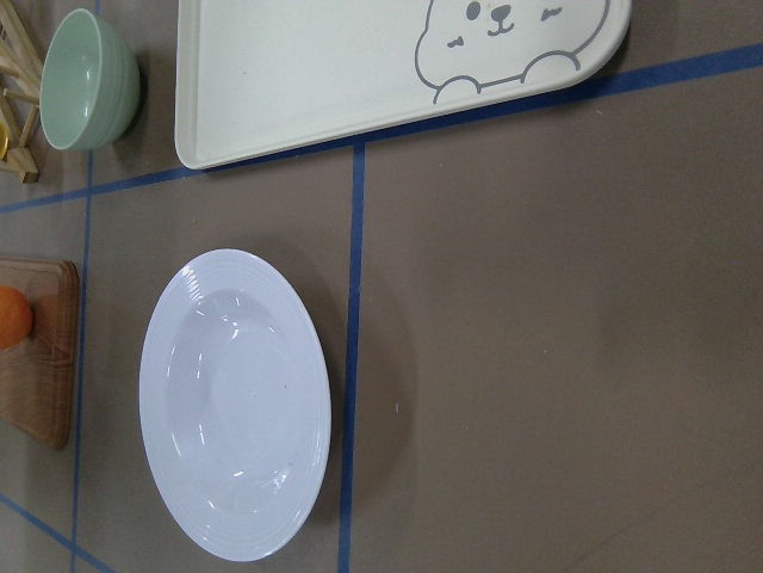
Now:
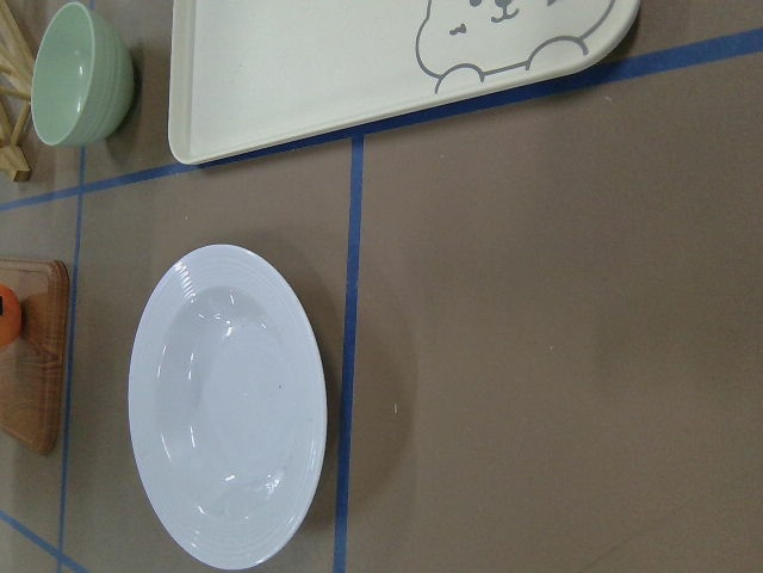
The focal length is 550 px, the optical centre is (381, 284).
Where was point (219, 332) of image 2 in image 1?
[227, 333]
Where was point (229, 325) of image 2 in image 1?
[236, 326]
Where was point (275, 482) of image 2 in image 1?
[283, 478]
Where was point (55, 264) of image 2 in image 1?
[65, 264]
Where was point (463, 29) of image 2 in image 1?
[460, 41]
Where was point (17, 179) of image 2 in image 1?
[26, 180]
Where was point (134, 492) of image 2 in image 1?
[145, 486]
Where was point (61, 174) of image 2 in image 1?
[69, 176]
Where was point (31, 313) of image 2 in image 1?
[41, 312]
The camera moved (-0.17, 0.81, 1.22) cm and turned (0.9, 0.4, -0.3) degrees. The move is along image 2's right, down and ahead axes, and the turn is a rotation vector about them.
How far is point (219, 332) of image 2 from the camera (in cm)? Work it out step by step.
In image 1: (227, 333)
Lens distortion: small
With the camera's turn undone = (227, 333) rotated by (-0.9, -0.4, 0.3) degrees = (222, 341)
Parallax in y = 341 - 332 = 9 px, too small to triangulate
Depth ≈ 42.1 cm
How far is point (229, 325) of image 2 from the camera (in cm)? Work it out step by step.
In image 1: (236, 326)
Lens distortion: small
With the camera's turn undone = (236, 326) rotated by (-0.9, -0.4, 0.3) degrees = (231, 334)
Parallax in y = 334 - 325 = 9 px, too small to triangulate
Depth ≈ 41.4 cm
